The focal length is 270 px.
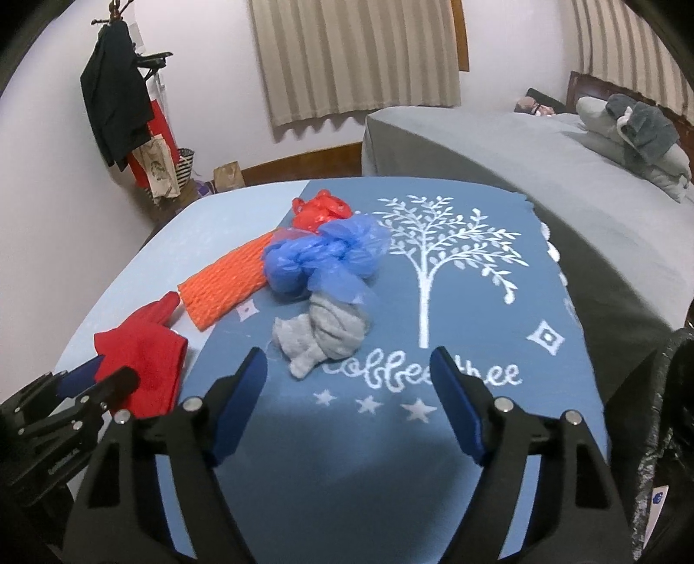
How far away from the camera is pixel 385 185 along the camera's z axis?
35.4 cm

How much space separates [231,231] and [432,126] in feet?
3.07

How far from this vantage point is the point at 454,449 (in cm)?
11.7

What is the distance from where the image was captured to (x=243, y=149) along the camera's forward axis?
5.718 feet

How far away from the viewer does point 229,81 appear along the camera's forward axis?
1.34m

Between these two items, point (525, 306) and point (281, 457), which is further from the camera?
point (525, 306)

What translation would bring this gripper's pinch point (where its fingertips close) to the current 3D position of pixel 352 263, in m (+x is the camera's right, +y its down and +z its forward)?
(0.001, -0.051, 0.047)

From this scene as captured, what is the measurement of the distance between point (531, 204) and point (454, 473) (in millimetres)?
338

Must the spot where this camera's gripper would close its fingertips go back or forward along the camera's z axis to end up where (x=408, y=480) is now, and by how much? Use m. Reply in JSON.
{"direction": "back", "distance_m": 0.021}

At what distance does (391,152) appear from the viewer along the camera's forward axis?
119.9 cm

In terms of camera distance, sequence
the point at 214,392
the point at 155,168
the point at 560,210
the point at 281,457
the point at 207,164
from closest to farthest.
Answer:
the point at 214,392 < the point at 281,457 < the point at 560,210 < the point at 155,168 < the point at 207,164

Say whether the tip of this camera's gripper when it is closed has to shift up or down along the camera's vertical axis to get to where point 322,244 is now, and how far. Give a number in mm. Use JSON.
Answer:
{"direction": "up", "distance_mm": 64}

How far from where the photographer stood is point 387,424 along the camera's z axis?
135mm

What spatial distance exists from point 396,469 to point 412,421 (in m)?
0.03

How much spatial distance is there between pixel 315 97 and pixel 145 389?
2000 mm

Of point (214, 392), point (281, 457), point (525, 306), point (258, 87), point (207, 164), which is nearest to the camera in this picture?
point (214, 392)

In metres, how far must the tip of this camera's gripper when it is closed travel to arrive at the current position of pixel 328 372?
0.04

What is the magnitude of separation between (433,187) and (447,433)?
314mm

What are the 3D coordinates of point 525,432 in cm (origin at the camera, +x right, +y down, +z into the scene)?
(4.7, 4.0, 5.2)

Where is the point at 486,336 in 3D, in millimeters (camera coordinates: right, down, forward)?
(95, 36, 165)

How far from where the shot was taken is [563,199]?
41.2 cm

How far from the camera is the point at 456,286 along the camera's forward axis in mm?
203

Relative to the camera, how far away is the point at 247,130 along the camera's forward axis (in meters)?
1.64

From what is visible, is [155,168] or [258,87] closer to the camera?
[155,168]

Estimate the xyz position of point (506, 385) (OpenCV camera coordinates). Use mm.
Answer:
(98, 63, 137)

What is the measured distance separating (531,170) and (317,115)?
5.327 feet
